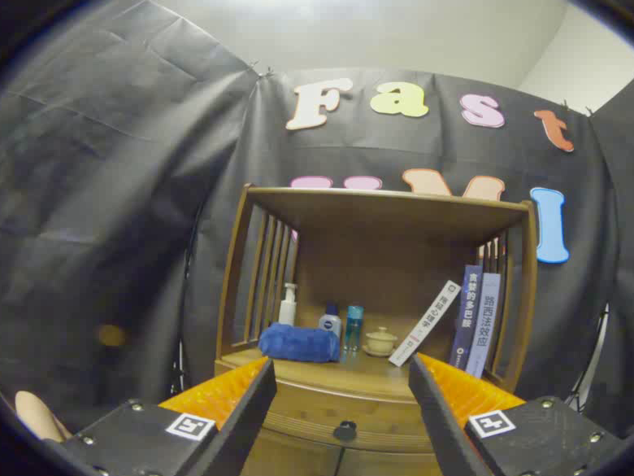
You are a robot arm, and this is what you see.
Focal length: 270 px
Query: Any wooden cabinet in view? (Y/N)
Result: Y.
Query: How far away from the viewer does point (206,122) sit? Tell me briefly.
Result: Point (206,122) sits 34.3 inches from the camera.
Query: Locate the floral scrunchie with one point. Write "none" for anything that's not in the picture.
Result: none
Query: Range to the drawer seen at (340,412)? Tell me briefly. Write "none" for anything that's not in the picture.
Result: The estimated depth of the drawer seen at (340,412) from the camera is 13.2 inches.
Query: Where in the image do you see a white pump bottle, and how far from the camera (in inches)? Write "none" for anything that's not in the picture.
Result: (288,303), 26.9 inches
